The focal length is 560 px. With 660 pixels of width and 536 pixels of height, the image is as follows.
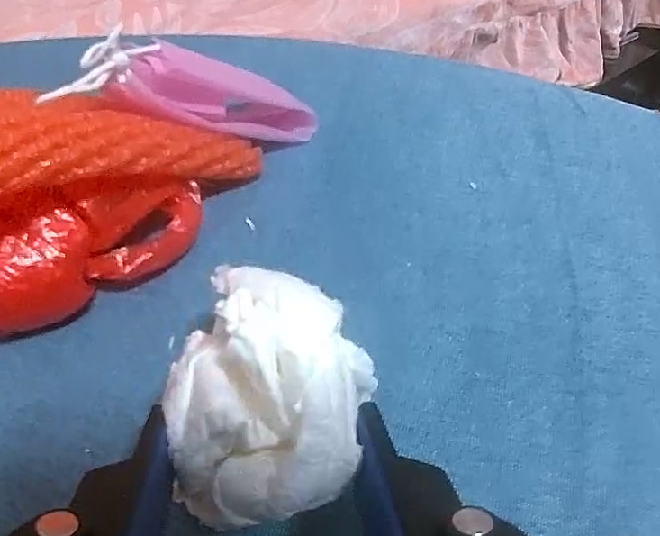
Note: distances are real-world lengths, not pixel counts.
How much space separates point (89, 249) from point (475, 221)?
0.433 feet

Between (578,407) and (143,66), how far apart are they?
170mm

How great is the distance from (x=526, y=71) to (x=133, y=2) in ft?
1.726

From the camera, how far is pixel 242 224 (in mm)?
191

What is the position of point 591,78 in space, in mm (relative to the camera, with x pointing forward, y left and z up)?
(829, -451, 318)

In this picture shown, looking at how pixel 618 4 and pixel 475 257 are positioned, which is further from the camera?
pixel 618 4

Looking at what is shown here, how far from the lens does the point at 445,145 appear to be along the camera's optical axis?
0.750ft

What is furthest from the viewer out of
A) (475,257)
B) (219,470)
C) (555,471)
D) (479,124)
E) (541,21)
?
(541,21)

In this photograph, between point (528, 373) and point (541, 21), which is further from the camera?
point (541, 21)

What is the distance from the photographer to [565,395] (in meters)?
0.147

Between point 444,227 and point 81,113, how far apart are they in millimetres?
127

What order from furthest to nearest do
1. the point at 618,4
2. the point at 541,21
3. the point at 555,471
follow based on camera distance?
1. the point at 618,4
2. the point at 541,21
3. the point at 555,471

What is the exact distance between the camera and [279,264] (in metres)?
0.178

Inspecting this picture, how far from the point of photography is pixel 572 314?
0.551 feet

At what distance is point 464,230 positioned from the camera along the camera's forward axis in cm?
19.3

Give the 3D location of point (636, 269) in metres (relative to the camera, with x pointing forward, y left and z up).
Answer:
(0.184, -0.115, 0.000)

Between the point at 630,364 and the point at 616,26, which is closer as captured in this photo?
the point at 630,364

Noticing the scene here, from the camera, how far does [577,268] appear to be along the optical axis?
18.3 cm

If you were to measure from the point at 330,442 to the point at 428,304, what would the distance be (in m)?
0.078

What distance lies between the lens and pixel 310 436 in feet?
0.326

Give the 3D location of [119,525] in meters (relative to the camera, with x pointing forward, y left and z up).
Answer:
(0.071, 0.030, -0.038)

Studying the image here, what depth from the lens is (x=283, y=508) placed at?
0.326 feet

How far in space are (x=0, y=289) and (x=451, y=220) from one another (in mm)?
150
